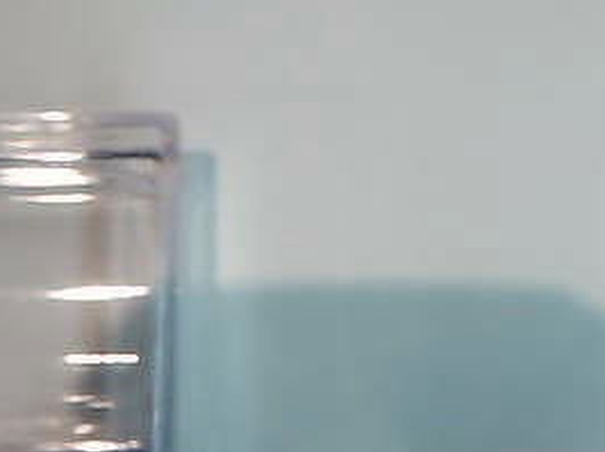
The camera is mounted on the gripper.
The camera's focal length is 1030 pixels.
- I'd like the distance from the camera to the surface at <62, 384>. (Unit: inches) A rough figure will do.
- 6 in
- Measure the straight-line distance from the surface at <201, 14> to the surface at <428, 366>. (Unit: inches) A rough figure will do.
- 3 in
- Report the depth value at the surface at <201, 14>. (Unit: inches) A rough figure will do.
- 7 in
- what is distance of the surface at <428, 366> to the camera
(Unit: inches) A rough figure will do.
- 6 in
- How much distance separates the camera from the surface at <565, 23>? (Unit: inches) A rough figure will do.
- 7 in
